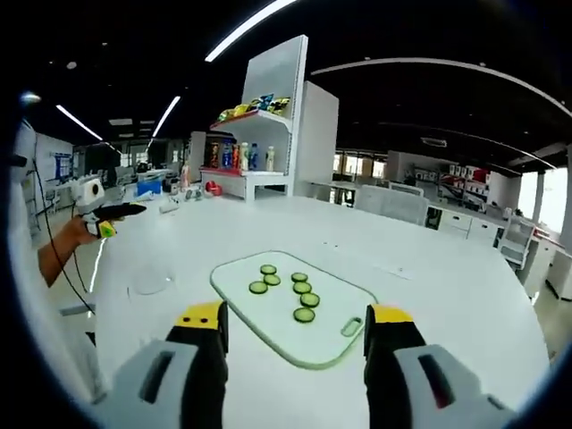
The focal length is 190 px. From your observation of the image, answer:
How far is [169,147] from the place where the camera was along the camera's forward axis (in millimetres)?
4992

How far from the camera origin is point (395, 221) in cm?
89.3

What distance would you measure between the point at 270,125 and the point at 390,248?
41.43 inches

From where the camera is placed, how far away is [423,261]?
452 millimetres

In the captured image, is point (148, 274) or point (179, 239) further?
point (179, 239)

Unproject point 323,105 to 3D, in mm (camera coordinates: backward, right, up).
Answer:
(-2989, 474, 1994)

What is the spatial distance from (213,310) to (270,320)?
0.608 ft

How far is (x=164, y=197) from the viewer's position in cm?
98.8

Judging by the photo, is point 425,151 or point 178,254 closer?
point 178,254

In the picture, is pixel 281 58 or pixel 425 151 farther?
pixel 425 151

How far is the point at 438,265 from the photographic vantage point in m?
0.421

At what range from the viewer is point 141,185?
3.197 feet

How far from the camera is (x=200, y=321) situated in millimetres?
68

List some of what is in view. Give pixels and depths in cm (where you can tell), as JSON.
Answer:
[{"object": "pale glass cutting board", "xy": [333, 336]}, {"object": "white table", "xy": [447, 296], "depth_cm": 28.4}]

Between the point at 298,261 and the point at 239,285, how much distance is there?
0.156m

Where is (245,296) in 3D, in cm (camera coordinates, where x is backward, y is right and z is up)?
(-28.3, -8.7, -13.5)

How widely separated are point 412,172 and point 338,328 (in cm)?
635.0

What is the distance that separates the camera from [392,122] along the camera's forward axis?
166.95 inches
